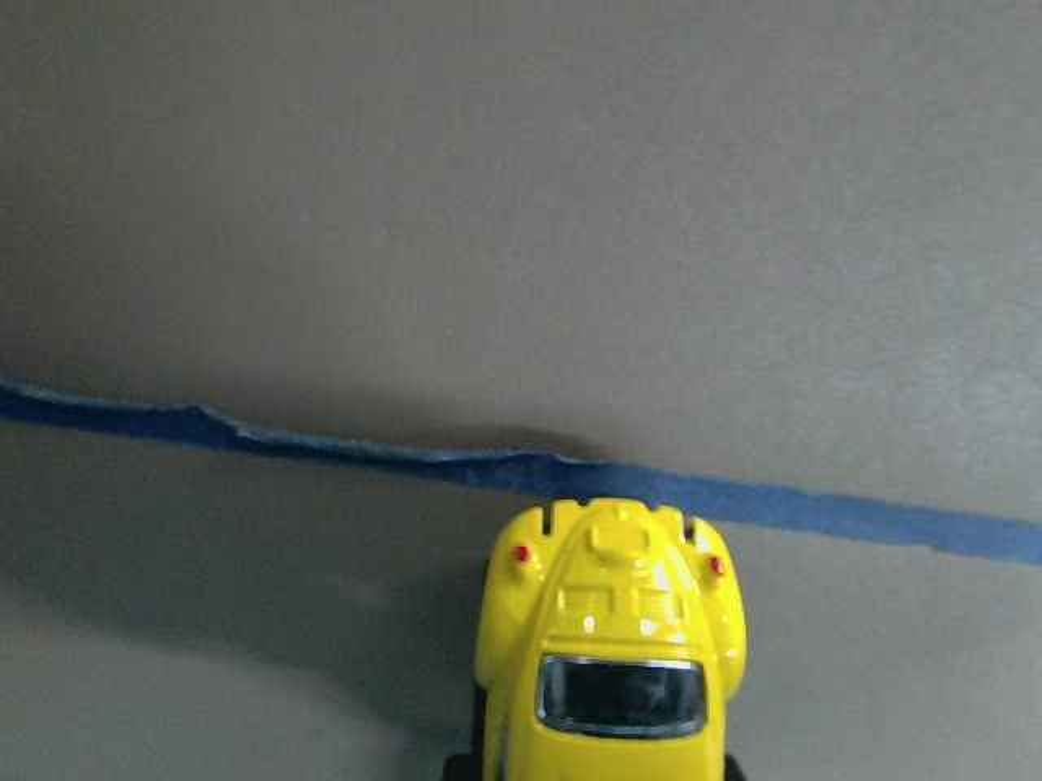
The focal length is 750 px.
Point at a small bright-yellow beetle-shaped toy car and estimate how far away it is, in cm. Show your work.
Location: (609, 659)
Edge pixels: (477, 639), (744, 639)
Apparent span = 744 − 477 = 267 px
Actual span ≈ 4.2 cm
Depth = focal length × actual span / apparent span = 750 × 4.2 / 267 = 11.8 cm
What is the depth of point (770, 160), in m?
0.14
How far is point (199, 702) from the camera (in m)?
0.17
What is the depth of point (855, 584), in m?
0.16
